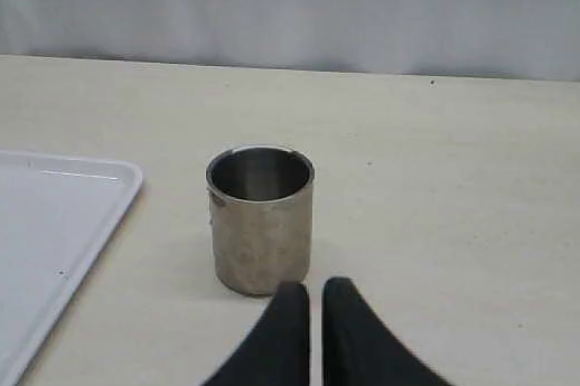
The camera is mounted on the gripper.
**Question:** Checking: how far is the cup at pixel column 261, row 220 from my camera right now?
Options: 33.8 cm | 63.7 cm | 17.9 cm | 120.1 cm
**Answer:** 33.8 cm

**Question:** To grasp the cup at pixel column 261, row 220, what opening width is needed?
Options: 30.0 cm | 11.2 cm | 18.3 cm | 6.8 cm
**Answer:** 6.8 cm

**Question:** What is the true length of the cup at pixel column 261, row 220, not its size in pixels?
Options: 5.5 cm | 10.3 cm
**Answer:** 10.3 cm

